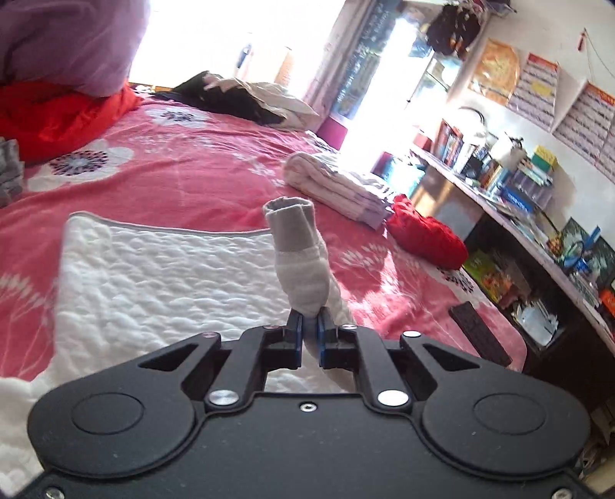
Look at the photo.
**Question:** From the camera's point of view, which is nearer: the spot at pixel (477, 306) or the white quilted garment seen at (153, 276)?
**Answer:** the white quilted garment seen at (153, 276)

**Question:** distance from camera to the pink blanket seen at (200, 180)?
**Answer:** 47.6 centimeters

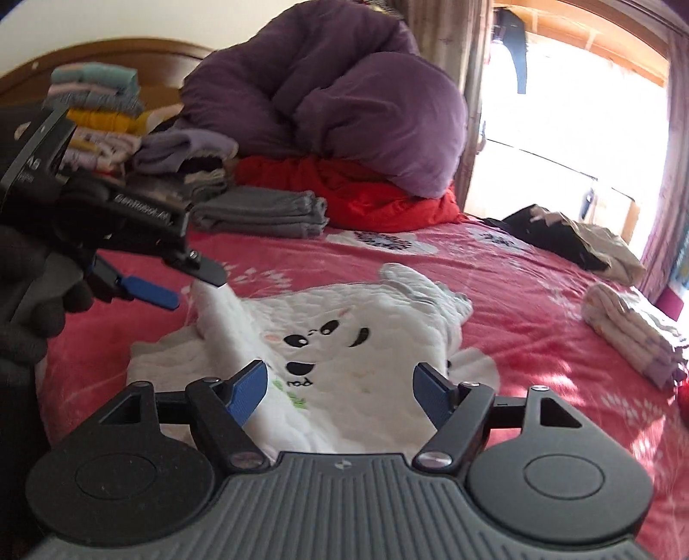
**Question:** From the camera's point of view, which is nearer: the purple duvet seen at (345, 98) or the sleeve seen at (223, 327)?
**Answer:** the sleeve

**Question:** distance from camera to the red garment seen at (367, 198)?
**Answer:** 69.6 centimeters

